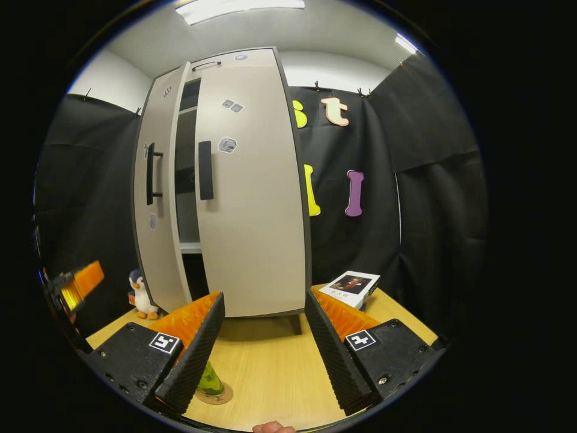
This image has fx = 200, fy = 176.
Q1. So how far away from us is the book at 353,286 in this picture? Round it.
A1. 0.61 meters

Q2. The point at 247,165 from the book at 353,286, distance? Round it.
A2. 0.57 meters

Q3. Which one is more in the foreground, the point at 379,268 or the point at 260,340?
A3. the point at 260,340

Q4. What's the distance from my viewpoint to the point at 360,269? Round it.
A4. 1.15 meters

Q5. What's the z-distance of the point at 247,165 from the camera? Round it.
A5. 0.39 meters

Q6. Range to the point at 110,193? Round it.
A6. 0.75 meters

Q7. Is the point at 335,240 less than 2.1 meters out from the lens?
A7. yes

